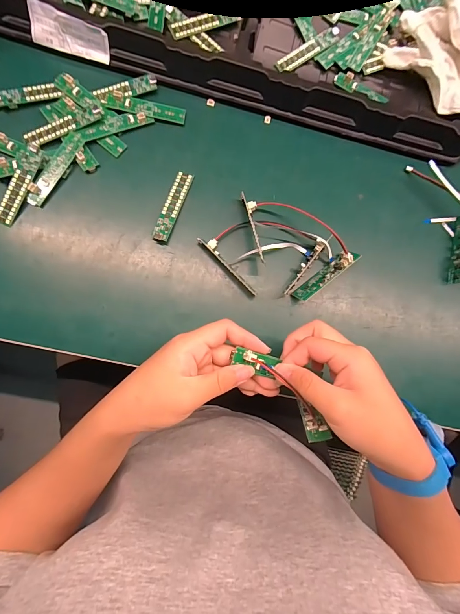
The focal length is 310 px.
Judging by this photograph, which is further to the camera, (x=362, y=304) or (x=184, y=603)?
(x=362, y=304)

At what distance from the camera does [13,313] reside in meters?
0.31

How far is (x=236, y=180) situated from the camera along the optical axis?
1.134 feet

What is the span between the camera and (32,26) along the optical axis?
0.32 meters

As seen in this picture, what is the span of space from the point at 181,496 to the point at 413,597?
16.8 cm

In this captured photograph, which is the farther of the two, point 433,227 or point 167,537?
point 433,227

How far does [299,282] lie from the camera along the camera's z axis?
1.113 ft

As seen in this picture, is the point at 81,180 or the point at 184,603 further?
the point at 81,180

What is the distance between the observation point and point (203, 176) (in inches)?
13.42

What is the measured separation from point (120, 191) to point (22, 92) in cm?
14.0

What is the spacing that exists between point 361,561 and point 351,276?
0.832ft

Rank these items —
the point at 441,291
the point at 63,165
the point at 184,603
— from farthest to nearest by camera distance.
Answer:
the point at 441,291, the point at 63,165, the point at 184,603

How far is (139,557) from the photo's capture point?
19.2 centimetres

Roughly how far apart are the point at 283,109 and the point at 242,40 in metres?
0.08

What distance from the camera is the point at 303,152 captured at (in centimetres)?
36.2

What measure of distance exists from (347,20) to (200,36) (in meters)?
0.18

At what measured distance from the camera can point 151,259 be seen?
326 millimetres

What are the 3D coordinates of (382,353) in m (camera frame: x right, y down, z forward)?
(0.169, 0.052, 0.341)

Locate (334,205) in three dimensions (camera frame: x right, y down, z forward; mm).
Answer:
(122, -118, 359)

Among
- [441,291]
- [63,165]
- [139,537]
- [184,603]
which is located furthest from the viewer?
[441,291]

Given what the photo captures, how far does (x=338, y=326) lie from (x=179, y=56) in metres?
0.33

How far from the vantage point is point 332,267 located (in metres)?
0.34

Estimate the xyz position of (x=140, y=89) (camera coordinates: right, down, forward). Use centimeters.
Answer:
(-9.8, -23.9, 33.8)
